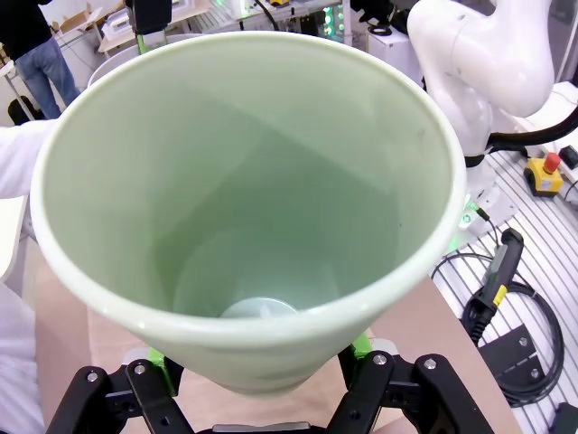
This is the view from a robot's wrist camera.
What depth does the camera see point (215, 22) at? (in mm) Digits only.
1593

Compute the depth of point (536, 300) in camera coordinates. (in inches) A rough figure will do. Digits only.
19

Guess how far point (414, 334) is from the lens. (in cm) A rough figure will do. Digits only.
36

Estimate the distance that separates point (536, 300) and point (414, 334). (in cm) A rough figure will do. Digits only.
34

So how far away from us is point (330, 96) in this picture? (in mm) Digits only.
107

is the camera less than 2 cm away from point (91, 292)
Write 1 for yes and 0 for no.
0

